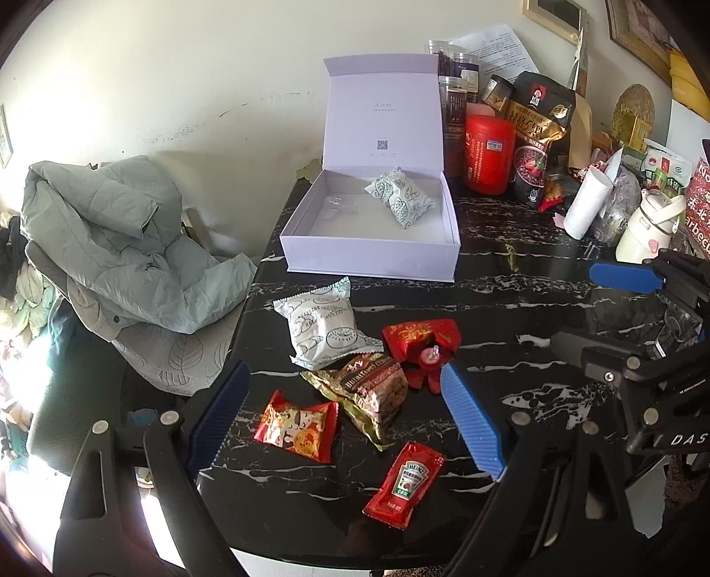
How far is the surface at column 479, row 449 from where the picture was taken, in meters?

Somewhere near 0.069 meters.

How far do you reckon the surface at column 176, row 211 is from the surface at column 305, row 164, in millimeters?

Looks like 432 millimeters.

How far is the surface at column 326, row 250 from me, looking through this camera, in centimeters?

I'd say 33.5 centimeters.

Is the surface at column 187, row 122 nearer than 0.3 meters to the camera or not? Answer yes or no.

No.

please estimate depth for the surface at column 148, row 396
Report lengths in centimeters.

It's roughly 69.4 centimeters from the lens.

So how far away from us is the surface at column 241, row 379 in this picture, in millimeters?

Estimated at 101 millimeters.

